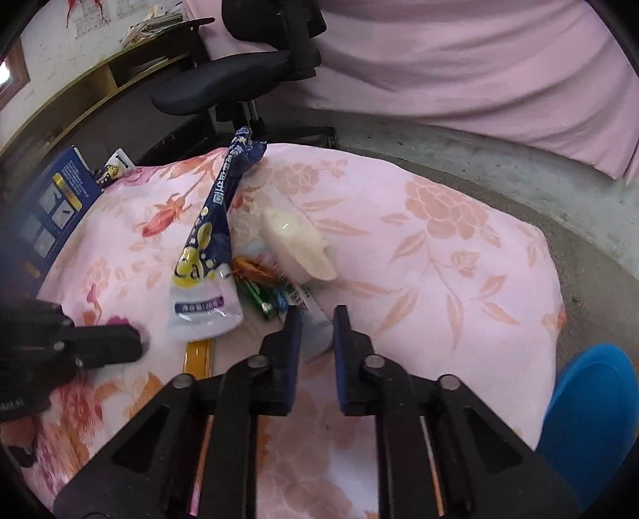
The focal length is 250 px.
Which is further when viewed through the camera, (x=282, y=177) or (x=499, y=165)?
(x=499, y=165)

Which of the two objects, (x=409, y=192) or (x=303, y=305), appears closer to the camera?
(x=303, y=305)

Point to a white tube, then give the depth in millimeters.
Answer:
(311, 315), 117 millimeters

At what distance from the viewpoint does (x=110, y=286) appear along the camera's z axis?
12.2cm

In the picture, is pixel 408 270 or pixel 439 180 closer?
pixel 408 270

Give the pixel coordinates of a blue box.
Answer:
(60, 199)

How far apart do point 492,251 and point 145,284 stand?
0.215 meters

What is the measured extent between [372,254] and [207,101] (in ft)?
1.503

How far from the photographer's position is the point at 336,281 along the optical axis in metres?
0.126

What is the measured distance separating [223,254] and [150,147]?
124.1 cm

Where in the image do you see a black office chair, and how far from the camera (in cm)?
[247,68], 38.8 cm

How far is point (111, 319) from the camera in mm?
107

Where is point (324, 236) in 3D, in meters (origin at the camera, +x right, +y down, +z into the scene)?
(0.005, -0.010, 0.141)

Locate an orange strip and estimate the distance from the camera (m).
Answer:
(198,353), 0.101 m

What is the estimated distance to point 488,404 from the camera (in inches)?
2.91

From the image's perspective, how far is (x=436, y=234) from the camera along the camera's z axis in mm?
132

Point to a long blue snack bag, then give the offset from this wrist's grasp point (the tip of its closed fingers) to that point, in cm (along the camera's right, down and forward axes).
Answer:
(215, 235), offset (-5.1, -4.6, -1.3)

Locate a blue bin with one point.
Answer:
[590, 419]

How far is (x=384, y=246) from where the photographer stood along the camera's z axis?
0.132 meters

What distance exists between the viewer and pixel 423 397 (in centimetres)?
6.1

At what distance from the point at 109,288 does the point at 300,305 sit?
131 mm

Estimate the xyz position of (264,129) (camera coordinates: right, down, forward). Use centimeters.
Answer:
(-17.5, -43.0, 75.3)

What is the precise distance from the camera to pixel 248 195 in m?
0.165
